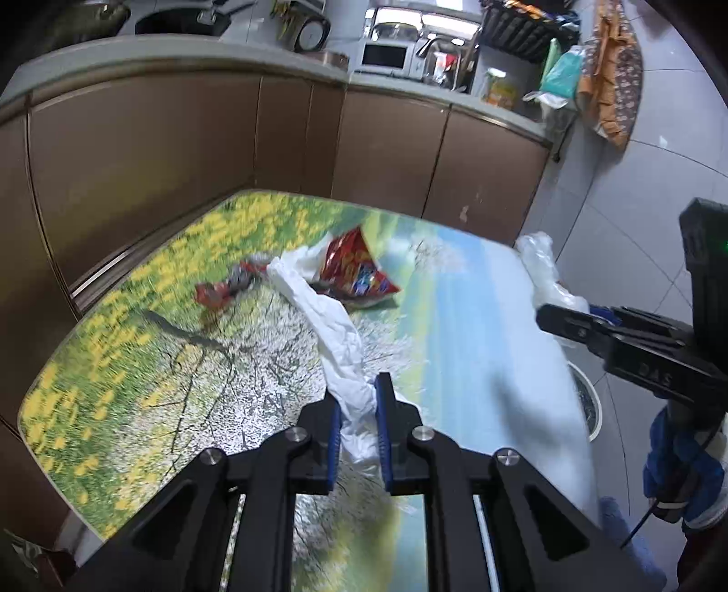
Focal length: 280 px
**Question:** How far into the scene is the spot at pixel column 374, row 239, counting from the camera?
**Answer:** 42.4 cm

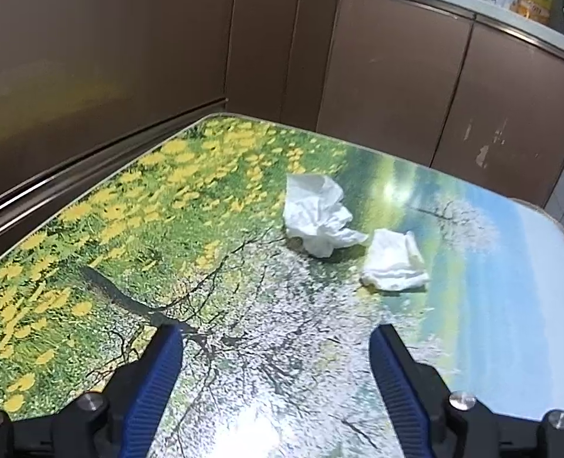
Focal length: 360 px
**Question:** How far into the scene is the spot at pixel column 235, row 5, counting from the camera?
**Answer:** 61.5 cm

